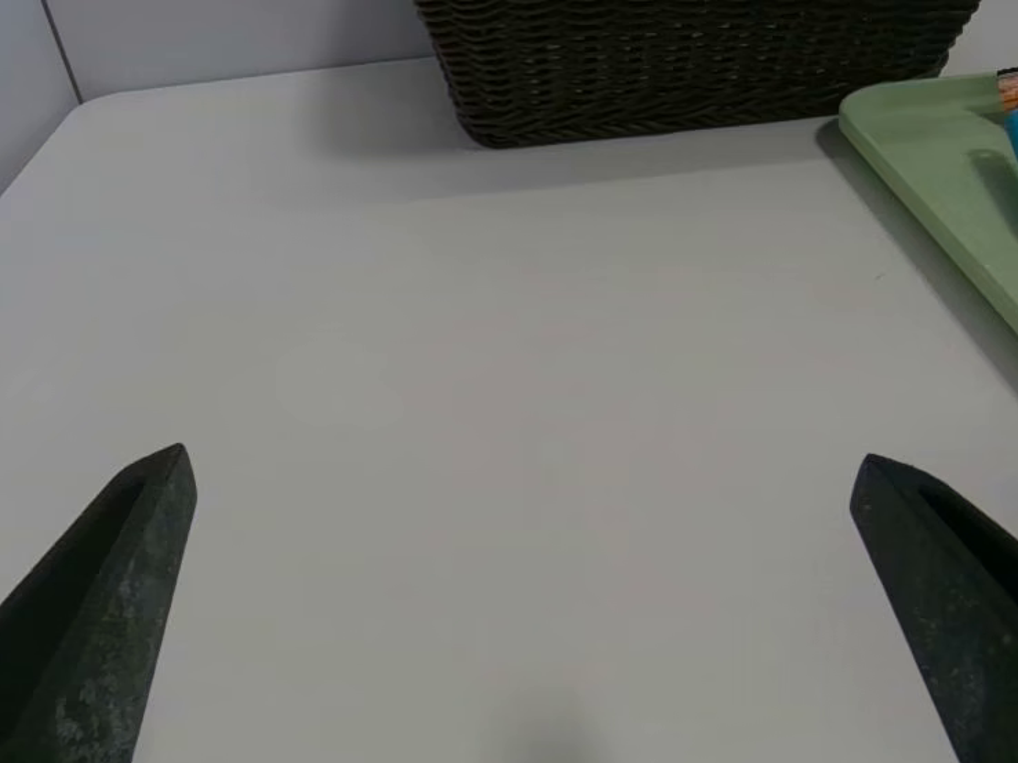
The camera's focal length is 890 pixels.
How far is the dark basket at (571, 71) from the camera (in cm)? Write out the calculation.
Physical span: about 23.6 cm
Edges: (444, 73), (934, 73)
Span in the image = 934 - 444 = 490 px
Distance from the camera = focal length * physical span / span in the image = 890 * 23.6 / 490 = 42.9 cm
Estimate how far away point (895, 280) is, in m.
0.323
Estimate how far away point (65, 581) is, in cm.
9.3
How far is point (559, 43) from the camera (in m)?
0.399
